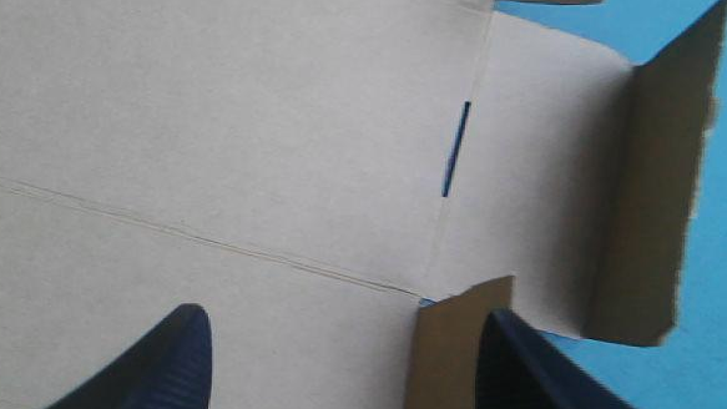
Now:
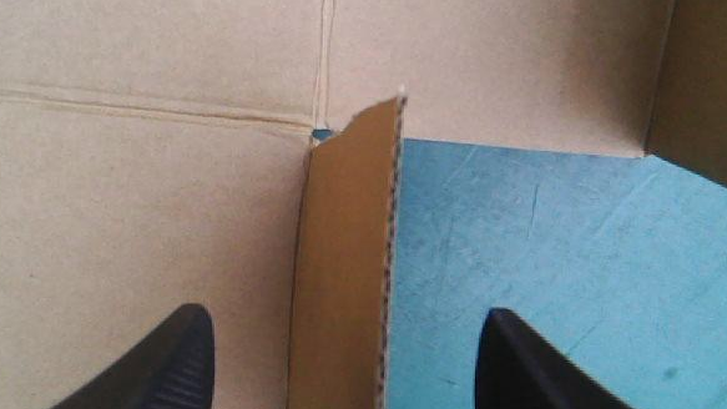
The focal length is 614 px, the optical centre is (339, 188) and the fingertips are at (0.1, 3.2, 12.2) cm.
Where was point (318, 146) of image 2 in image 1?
[430, 304]
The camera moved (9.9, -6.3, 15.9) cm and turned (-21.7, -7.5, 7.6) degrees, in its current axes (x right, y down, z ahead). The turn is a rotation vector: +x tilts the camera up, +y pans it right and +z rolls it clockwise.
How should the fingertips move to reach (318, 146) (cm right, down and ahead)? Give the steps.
In image 1: (430, 304)
Lens distortion: small
Corrected for the turn = (430, 304) rotated by (21.7, 7.5, -7.6) degrees = (515, 50)
Disparity in x = 515 − 318 = 197 px
Pixels from centre = 515 − 339 = 176 px
Depth = (focal length × move right − pixels from centre × move ahead) / disparity = (614 × 9.9 − 176 × 15.9) / 197 = (6078.6 − 2798.4) / 197 = 3280.2 / 197 = 16.7 cm
Right of the camera = (x − centre x) × depth / focal length = (318 − 339) × 16.7 / 614 = -0.6 cm
Down from the camera = (y − centre y) × depth / focal length = (146 − 188) × 16.7 / 614 = -1.1 cm
From the fingertips = (right, down, depth) − fingertips = (-0.6, -1.1, 16.7) − (0.1, 3.2, 12.2) = (-0.7, -4.3, 4.5) cm
If I closed now, would that point be between the fingertips? no
